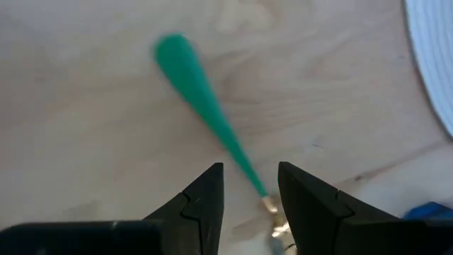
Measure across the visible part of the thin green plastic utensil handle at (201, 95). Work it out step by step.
Physical size ~ 9.8 cm
Endpoints: (162, 37), (267, 194)
Size in pixels = sqrt((267 - 162)**2 + (194 - 37)**2) = 189 px
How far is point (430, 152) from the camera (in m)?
0.141
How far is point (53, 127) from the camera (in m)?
0.105
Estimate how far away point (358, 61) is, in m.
0.119
